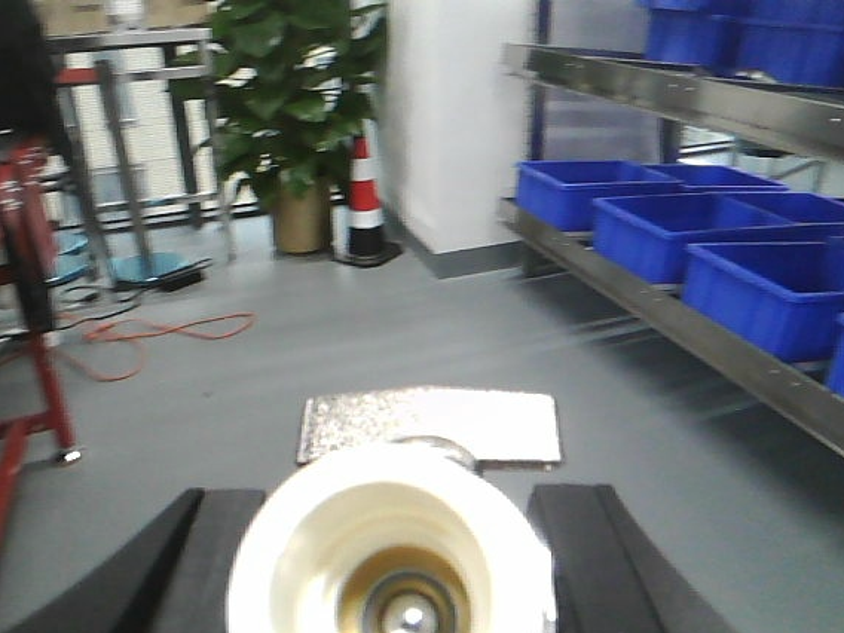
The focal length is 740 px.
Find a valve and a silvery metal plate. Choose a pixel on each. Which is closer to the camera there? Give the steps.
Valve: at (391, 587), depth: about 11.0 cm
Silvery metal plate: at (430, 427), depth: about 27.6 cm
Comparison: 11.0 < 27.6
Answer: valve
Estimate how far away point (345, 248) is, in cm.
299.8
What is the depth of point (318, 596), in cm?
10.4
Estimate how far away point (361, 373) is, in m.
2.205
